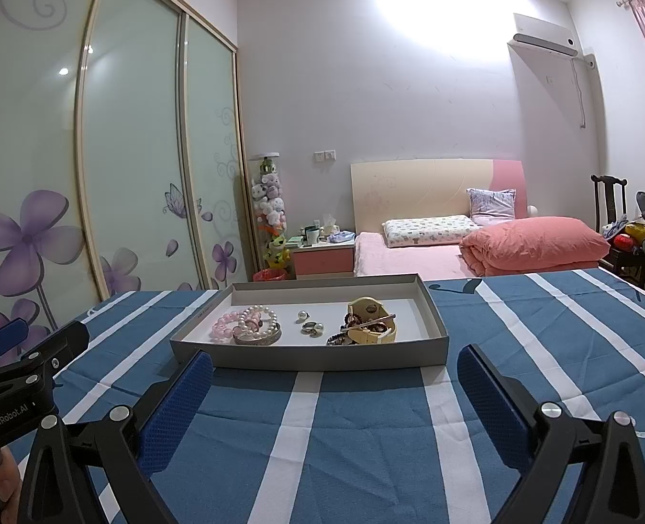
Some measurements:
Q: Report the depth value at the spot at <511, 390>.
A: Close to 2.7 in.
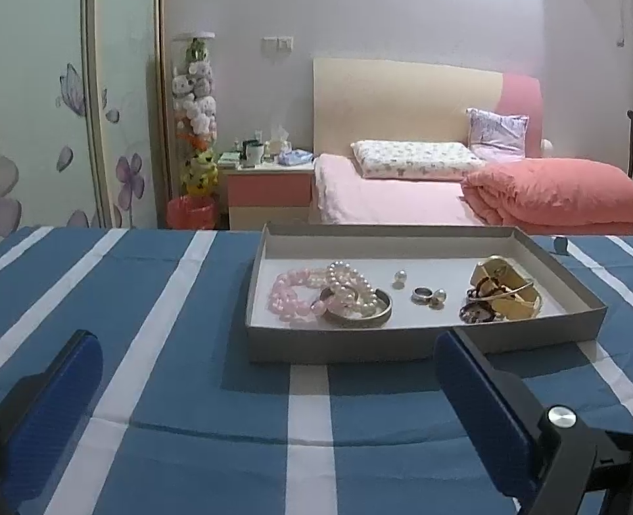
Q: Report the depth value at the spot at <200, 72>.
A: Close to 75.4 in.
